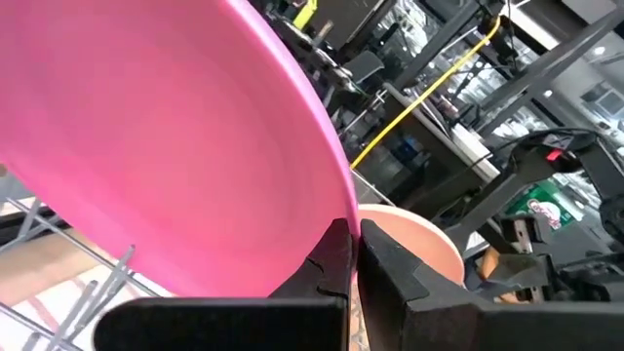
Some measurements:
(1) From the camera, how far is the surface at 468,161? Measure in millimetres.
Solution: 877 millimetres
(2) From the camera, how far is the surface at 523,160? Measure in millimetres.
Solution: 582 millimetres
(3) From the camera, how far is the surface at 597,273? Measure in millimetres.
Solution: 336 millimetres
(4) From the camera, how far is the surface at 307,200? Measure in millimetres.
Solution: 123 millimetres
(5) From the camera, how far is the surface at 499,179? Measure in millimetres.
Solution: 618 millimetres
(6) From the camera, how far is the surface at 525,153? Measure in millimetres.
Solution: 581 millimetres
